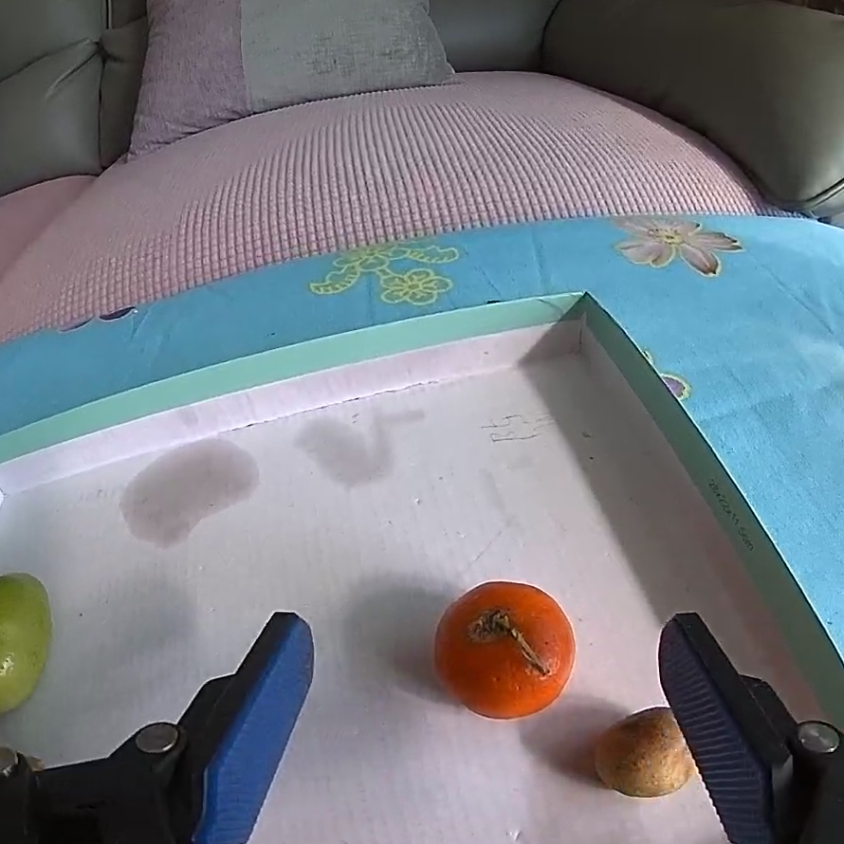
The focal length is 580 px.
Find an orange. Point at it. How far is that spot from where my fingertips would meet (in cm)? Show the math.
Where the fingertips would meet: pixel (486, 630), depth ≈ 12.9 cm
Orange: pixel (503, 650), depth ≈ 12.8 cm
Ahead = object depth - fingertip depth = 12.8 - 12.9 = -0.1 cm
Right of the fingertips ≈ 0.4 cm
Down from the fingertips ≈ 0.5 cm
Straight-line distance = sqrt(ahead^2 + right^2 + down^2) = sqrt((-0.1)^2 + 0.4^2 + 0.5^2) = 0.6 cm
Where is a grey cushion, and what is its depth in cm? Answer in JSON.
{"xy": [313, 8], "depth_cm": 48.8}
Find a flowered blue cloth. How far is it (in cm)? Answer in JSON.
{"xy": [834, 385], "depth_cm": 22.5}
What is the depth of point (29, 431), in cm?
18.8
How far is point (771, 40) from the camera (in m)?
0.38
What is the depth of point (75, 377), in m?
0.25
